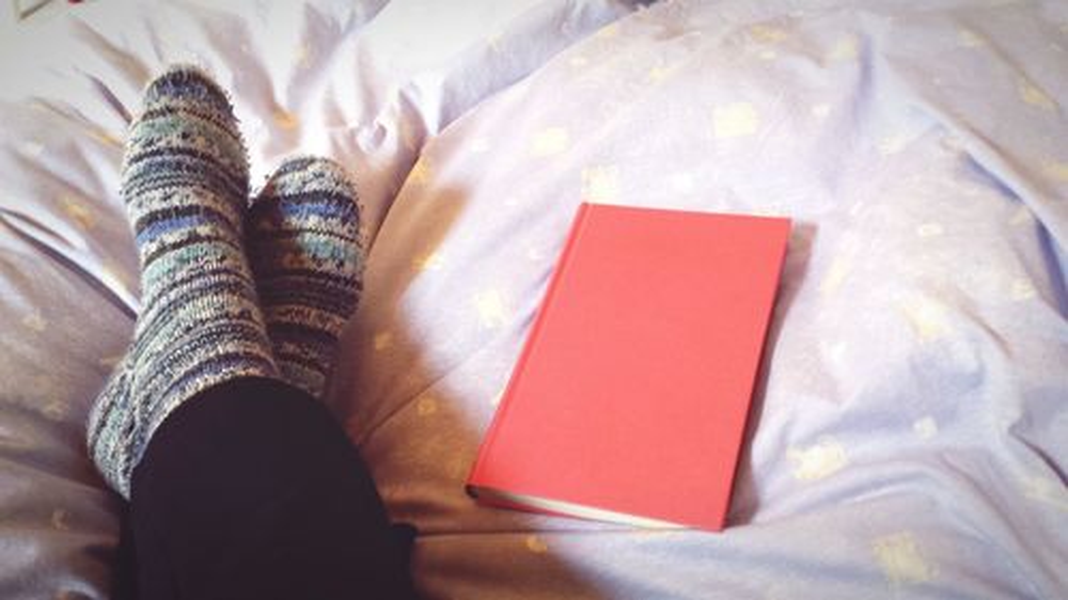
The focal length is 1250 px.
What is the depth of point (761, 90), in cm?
74.1
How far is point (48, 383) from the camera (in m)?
0.660
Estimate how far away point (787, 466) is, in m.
0.606
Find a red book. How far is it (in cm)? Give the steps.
Pixel: (639, 370)
Edge pixels: (558, 511), (725, 216)
Span in the image = √((725 − 558)² + (511 − 216)²) = 339 px
Physical span ≈ 17.6 cm
Depth = focal length × physical span ÷ span in the image = 1250 × 17.6 ÷ 339 = 64.9 cm
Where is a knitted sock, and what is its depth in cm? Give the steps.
Pixel: (182, 267)
Edge pixels: (127, 494), (203, 75)
Span in the image = √((203 − 127)² + (494 − 75)²) = 426 px
Physical span ≈ 24.4 cm
Depth = focal length × physical span ÷ span in the image = 1250 × 24.4 ÷ 426 = 71.6 cm
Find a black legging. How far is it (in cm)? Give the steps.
Pixel: (257, 504)
Edge pixels: (133, 485), (413, 530)
Span in the image = √((413 − 133)² + (530 − 485)²) = 284 px
Physical span ≈ 12.9 cm
Depth = focal length × physical span ÷ span in the image = 1250 × 12.9 ÷ 284 = 56.8 cm
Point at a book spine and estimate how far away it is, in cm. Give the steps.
Pixel: (528, 344)
Edge pixels: (468, 494), (588, 203)
Span in the image = √((588 − 468)² + (494 − 203)²) = 315 px
Physical span ≈ 18.1 cm
Depth = focal length × physical span ÷ span in the image = 1250 × 18.1 ÷ 315 = 71.8 cm
